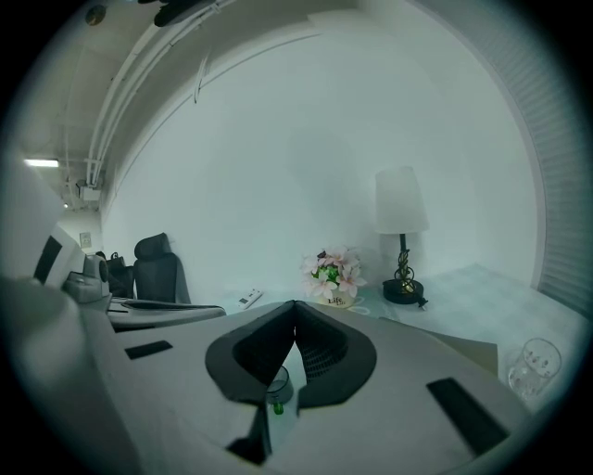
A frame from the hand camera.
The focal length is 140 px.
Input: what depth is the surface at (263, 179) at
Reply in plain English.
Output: That's 20.5 inches.
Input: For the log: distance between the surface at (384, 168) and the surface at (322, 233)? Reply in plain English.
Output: They're about 12.3 inches apart.
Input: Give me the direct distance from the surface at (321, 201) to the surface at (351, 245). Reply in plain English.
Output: I'd say 7.2 inches.
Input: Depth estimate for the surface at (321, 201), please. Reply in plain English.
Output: 18.6 inches, roughly.
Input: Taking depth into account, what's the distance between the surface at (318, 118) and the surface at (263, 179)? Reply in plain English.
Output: 12.6 inches or so.
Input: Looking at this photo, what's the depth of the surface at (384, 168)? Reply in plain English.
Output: 15.9 inches.
